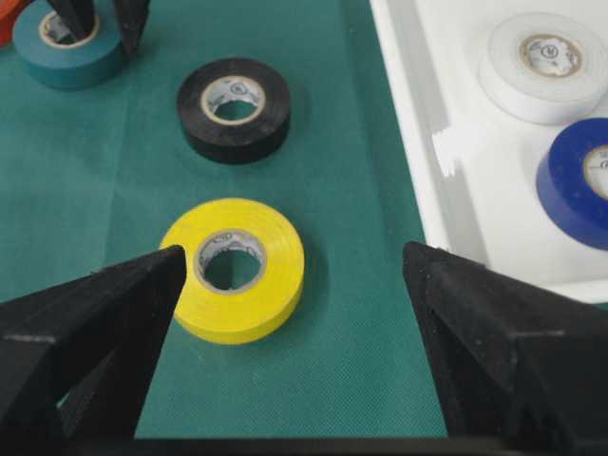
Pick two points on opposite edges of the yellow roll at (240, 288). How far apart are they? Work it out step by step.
Real span ≈ 7.8 cm
Edge pixels: (222, 199), (251, 342)
Span in the image = sqrt((251 - 222)^2 + (342 - 199)^2) = 146 px
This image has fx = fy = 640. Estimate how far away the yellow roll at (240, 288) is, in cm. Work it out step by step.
Depth = focal length * real span / span in the image = 640 * 7.8 / 146 = 34.2 cm
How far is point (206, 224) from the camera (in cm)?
33.6
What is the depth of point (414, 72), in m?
0.41
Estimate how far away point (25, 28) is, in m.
0.42
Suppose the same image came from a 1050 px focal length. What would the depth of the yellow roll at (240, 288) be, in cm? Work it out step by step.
Depth = focal length * real span / span in the image = 1050 * 7.8 / 146 = 56.1 cm
